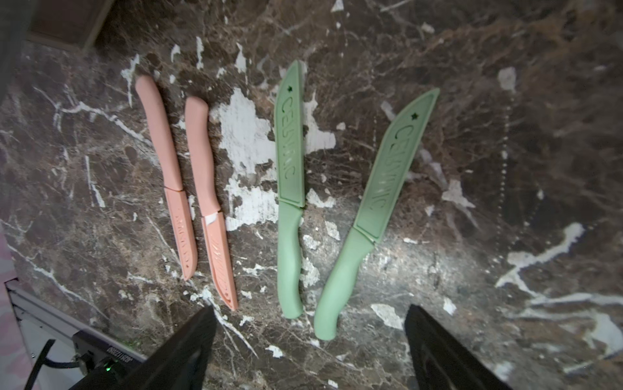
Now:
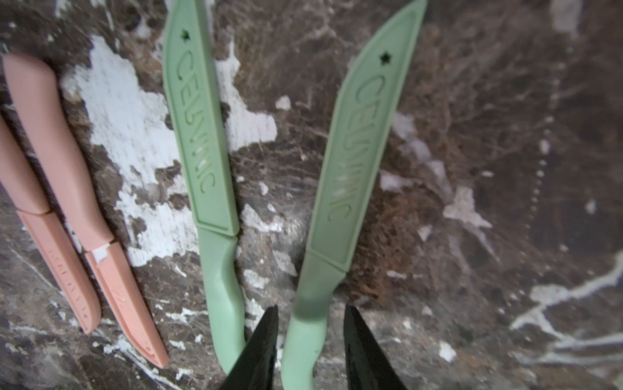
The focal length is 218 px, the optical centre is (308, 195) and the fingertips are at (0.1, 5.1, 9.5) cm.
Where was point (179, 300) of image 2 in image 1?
[255, 257]
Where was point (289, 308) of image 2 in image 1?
[332, 265]
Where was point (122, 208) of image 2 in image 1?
[228, 189]
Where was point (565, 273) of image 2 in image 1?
[530, 242]
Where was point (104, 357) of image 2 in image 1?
[189, 304]
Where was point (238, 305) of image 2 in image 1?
[297, 262]
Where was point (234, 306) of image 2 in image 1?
[295, 259]
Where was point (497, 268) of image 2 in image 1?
[482, 237]
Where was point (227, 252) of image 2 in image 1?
[297, 220]
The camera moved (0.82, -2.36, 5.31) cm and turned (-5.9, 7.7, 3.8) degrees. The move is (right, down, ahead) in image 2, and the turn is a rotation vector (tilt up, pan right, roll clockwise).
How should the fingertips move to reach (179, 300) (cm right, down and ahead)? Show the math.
Match in image 1: (255, 257)
Lens distortion: small
Corrected for the turn = (255, 257) rotated by (5.9, -7.7, -3.8) degrees = (228, 240)
Disparity in y = 240 - 300 = -60 px
Pixels from centre = 240 - 195 = 45 px
Depth = (focal length * move down - pixels from centre * move ahead) / disparity = (218 * (-2.36) - 45 * 5.31) / (-60) = (-514.48 - 238.95) / (-60) = -753.43 / (-60) = 12.6 cm
Right of the camera: about -7.5 cm
Down from the camera: about 5.6 cm
From the fingertips = (right, down, depth) - fingertips = (-7.5, 5.6, 12.6) - (0.1, 5.1, 9.5) = (-7.6, 0.5, 3.1) cm
Between the fingers? no
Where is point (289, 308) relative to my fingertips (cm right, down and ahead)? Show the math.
Match in image 1: (332, 265)
Lens distortion: small
Corrected for the turn = (332, 265) rotated by (5.9, -7.7, -3.8) degrees = (306, 240)
Disparity in y = 240 - 308 = -68 px
Pixels from centre = 240 - 195 = 45 px
Depth = (focal length * move down - pixels from centre * move ahead) / disparity = (218 * (-2.36) - 45 * 5.31) / (-68) = (-514.48 - 238.95) / (-68) = -753.43 / (-68) = 11.1 cm
Right of the camera: about -1.0 cm
Down from the camera: about 5.3 cm
From the fingertips = (right, down, depth) - fingertips = (-1.0, 5.3, 11.1) - (0.1, 5.1, 9.5) = (-1.1, 0.2, 1.6) cm
Between the fingers? maybe
